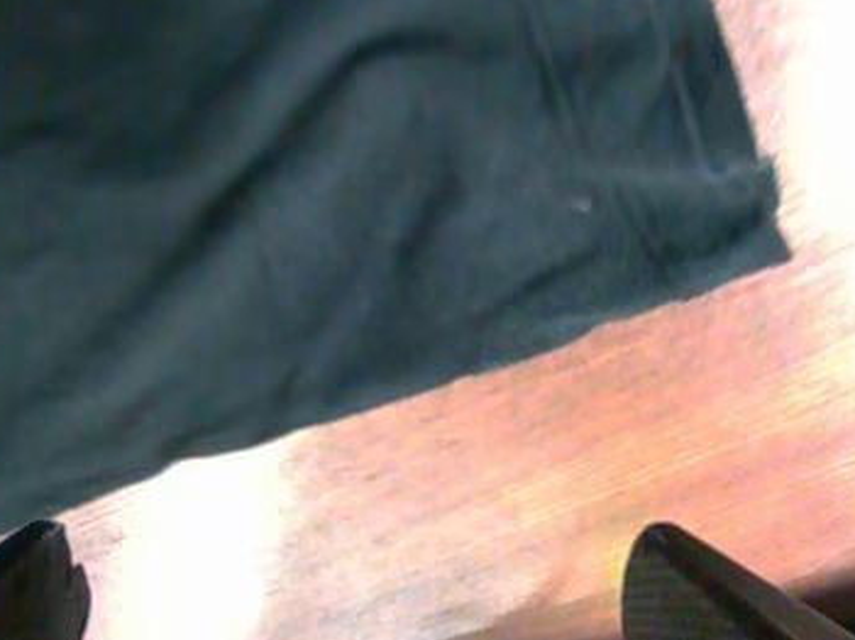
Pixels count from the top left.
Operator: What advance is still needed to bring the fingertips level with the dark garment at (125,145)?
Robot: ~11.9 cm
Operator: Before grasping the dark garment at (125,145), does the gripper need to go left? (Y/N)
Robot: Y
